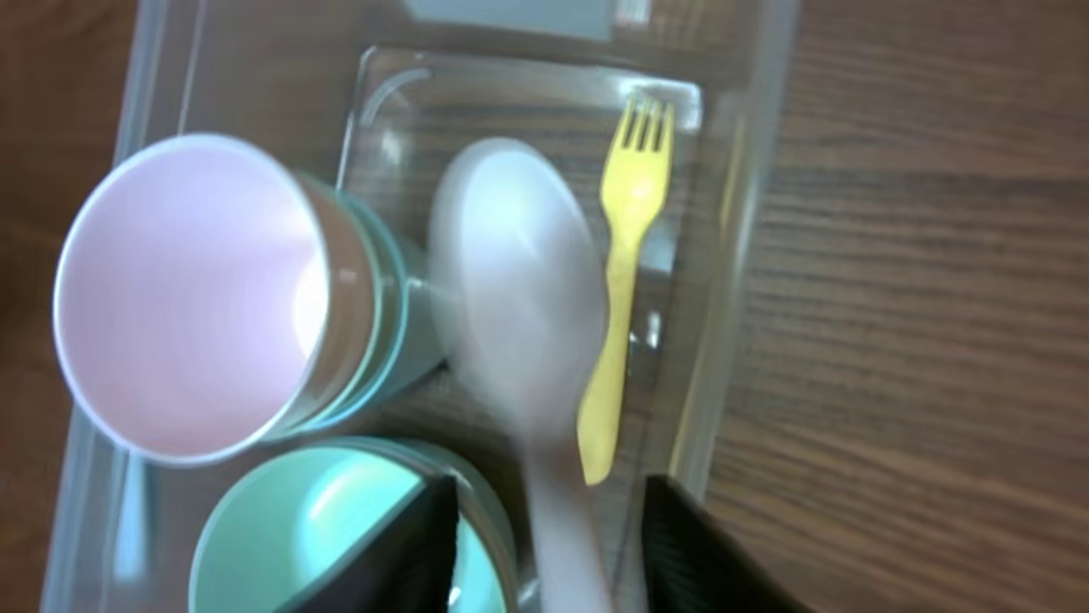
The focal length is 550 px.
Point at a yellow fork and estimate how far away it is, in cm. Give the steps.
Pixel: (640, 152)
Edges: (580, 454), (651, 100)
Apparent span = √((651 - 580)² + (454 - 100)²) = 361 px
Physical span ≈ 15.0 cm
Distance from the camera = focal length × physical span / apparent span = 550 × 15.0 / 361 = 22.9 cm
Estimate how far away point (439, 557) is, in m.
0.082
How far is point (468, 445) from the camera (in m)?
0.248
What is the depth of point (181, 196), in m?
0.141
